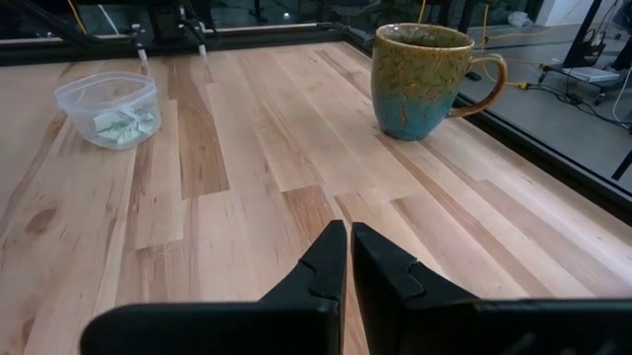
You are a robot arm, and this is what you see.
Please check if the green-and-brown glazed mug @ (425, 79)'s width goes beyond 6.6 cm. (yes/no)
Yes
For this image, determine the depth of the green-and-brown glazed mug @ (425, 79). Give it in centimeters. Number only.
31.9
